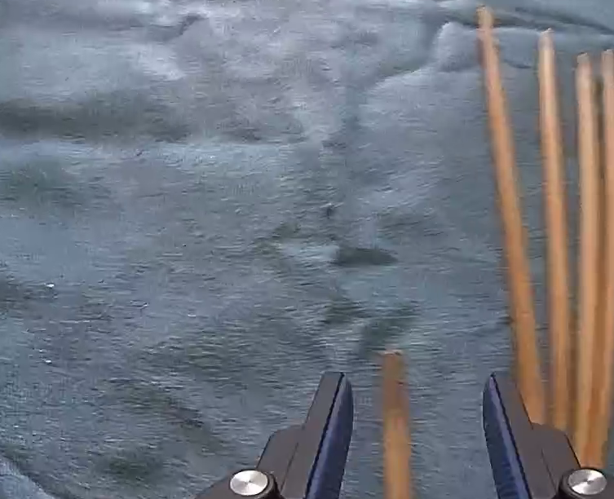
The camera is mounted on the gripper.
Depth to point (x=402, y=472), please. (Unit: centimetres)
Answer:
13.6 cm
Depth to point (x=612, y=286), please. (Unit: centimetres)
Answer:
16.6 cm
Depth to point (x=260, y=283), please. (Unit: centimetres)
Answer:
15.7 cm
Depth to point (x=355, y=276), please. (Unit: centimetres)
Answer:
16.1 cm
